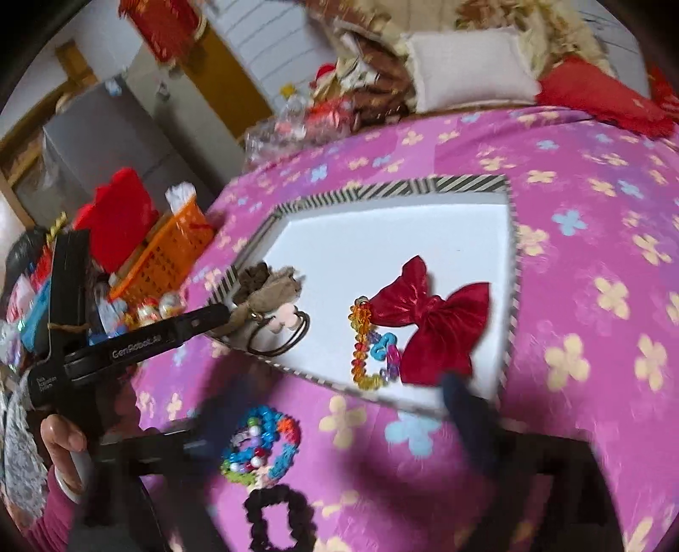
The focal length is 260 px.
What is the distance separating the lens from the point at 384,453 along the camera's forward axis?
15.0 cm

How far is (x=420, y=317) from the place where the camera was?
0.18m

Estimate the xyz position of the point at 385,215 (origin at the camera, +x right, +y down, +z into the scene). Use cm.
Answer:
(5.2, -10.2, 29.6)

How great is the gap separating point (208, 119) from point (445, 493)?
1.72 m

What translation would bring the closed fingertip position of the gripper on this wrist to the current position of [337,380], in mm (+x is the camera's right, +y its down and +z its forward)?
(-5, 25, 71)

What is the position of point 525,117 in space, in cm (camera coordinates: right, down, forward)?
(30.8, -30.9, 27.4)

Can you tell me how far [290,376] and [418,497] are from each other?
14.7 centimetres

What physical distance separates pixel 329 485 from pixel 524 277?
21.6 cm

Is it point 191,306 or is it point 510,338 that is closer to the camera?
point 510,338

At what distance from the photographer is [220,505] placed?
166 millimetres

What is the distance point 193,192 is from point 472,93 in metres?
0.79

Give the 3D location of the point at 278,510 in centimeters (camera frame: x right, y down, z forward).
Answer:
(-4.9, 16.0, 14.9)

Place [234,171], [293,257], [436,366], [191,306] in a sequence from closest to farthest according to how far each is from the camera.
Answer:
[436,366] < [293,257] < [191,306] < [234,171]

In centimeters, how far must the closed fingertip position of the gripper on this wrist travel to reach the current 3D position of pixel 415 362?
5.3

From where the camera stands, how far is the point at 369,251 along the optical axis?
0.895 feet

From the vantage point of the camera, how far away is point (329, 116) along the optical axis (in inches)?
27.64

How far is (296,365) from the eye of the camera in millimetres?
227

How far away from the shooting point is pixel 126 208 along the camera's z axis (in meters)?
0.39

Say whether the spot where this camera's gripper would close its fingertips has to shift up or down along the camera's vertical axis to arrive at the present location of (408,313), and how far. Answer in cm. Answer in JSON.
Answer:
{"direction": "up", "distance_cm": 2.8}

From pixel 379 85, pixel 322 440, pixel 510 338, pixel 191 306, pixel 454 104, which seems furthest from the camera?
pixel 379 85

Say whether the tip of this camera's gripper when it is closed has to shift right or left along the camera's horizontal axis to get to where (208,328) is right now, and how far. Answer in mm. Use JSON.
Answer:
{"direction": "left", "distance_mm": 103}

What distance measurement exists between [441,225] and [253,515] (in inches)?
12.56

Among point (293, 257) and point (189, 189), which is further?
point (189, 189)

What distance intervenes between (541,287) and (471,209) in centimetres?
11.7

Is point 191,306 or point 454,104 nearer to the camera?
point 191,306

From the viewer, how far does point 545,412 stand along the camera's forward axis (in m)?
0.12

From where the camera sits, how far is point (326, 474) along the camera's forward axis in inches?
6.15
